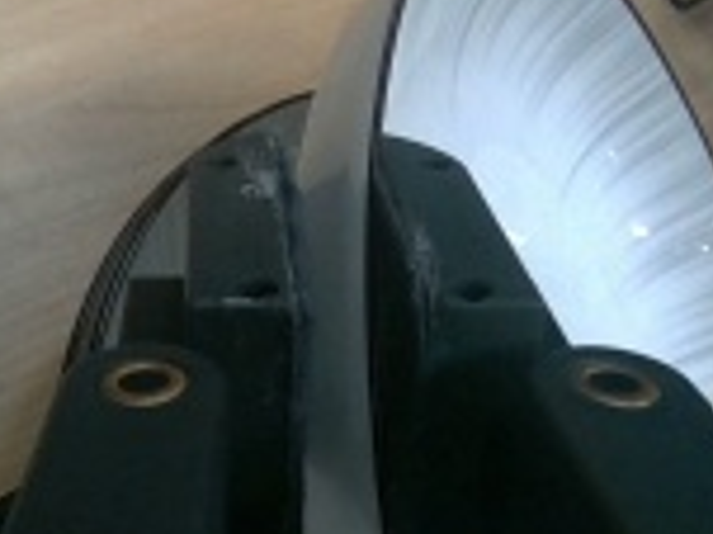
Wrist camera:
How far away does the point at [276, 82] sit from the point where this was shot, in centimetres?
24.9 cm.
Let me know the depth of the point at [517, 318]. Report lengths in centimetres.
8.2 cm.
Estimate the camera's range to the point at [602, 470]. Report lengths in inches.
2.6 in.
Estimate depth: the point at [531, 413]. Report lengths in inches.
2.9 in.
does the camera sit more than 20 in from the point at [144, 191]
No.
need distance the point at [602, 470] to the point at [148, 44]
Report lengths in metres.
0.188 m.
